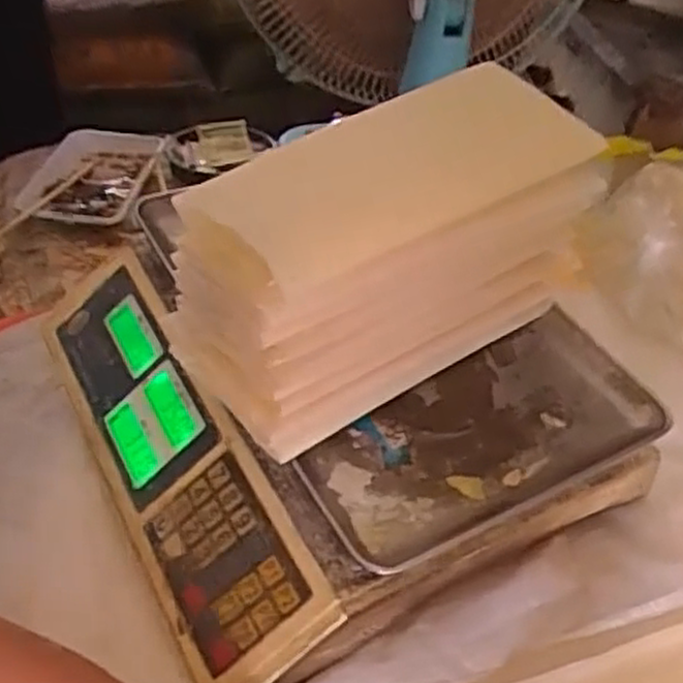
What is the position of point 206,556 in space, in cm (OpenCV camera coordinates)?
(-8.0, 12.7, 46.1)

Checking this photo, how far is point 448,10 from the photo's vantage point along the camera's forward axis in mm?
702

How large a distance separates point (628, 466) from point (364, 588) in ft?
0.639

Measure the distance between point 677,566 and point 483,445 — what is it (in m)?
0.171

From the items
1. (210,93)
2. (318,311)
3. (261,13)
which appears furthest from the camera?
(210,93)

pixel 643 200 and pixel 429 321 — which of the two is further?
pixel 643 200

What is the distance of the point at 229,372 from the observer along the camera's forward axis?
1.416 feet

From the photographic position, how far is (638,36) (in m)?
0.946

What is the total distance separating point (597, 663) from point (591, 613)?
1.23 inches

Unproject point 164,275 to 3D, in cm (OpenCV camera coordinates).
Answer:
(-13.1, -4.9, 57.9)

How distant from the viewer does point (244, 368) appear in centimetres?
42.2

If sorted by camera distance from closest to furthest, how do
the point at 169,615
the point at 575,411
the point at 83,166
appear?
1. the point at 169,615
2. the point at 575,411
3. the point at 83,166

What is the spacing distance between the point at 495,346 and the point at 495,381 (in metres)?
0.032

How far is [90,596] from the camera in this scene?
0.489 m

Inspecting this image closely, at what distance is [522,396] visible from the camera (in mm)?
510

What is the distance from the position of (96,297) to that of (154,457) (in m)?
0.150

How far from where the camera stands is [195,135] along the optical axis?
3.215 ft

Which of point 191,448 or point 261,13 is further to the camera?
point 261,13

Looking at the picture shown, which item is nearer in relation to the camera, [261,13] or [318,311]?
[318,311]

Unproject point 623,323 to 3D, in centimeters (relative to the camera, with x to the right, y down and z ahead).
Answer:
(24.7, -1.5, 69.2)

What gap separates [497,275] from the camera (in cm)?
51.5

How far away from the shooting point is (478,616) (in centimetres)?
48.4

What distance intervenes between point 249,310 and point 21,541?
24.9 cm
